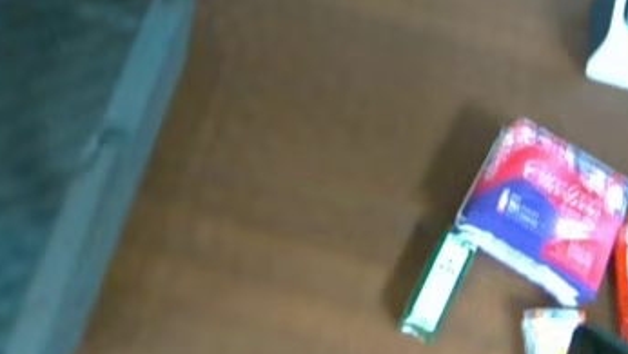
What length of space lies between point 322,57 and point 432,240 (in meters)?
0.220

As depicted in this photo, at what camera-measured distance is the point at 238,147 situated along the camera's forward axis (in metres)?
0.570

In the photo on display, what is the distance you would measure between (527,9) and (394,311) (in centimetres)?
39.0

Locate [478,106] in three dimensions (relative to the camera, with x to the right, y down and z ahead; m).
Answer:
(0.173, -0.076, 0.634)

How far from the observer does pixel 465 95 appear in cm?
63.6

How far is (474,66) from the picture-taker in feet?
2.136

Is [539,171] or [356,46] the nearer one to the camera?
[539,171]

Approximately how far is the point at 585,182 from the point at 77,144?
0.464 m

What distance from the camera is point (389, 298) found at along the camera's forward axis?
54.7 cm

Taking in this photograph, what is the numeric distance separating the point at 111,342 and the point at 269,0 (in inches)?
14.98

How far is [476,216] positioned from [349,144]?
5.55 inches

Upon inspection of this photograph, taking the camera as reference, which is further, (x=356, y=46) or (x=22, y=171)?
(x=356, y=46)

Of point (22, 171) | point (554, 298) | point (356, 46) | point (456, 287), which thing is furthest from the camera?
point (356, 46)

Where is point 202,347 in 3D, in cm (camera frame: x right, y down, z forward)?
(-9.5, 14.5, 50.3)

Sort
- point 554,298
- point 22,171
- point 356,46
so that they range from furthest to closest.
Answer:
point 356,46 → point 554,298 → point 22,171

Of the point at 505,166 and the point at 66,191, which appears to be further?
the point at 505,166

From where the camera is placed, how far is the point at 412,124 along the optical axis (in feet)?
2.013

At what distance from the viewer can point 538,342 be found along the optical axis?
53.1 centimetres

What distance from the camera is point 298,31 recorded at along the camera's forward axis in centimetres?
62.8

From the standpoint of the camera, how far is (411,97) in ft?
2.048

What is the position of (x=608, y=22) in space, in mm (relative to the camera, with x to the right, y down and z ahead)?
(314, -165, 638)

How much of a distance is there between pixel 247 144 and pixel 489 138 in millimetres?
251

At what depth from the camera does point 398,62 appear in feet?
2.087
